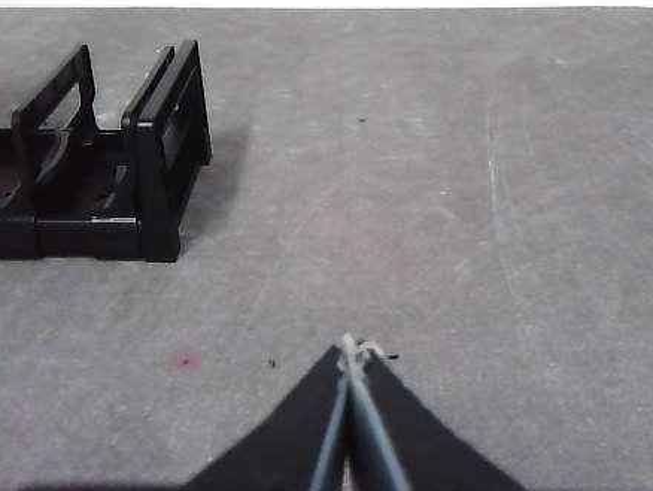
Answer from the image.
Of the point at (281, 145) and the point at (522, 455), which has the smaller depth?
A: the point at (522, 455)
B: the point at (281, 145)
A
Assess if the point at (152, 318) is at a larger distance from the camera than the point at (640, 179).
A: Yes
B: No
B
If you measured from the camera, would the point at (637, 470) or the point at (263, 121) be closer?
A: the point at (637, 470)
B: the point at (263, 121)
A
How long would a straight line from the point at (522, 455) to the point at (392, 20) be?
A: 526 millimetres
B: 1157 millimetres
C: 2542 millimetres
A
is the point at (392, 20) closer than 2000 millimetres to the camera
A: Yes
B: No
A
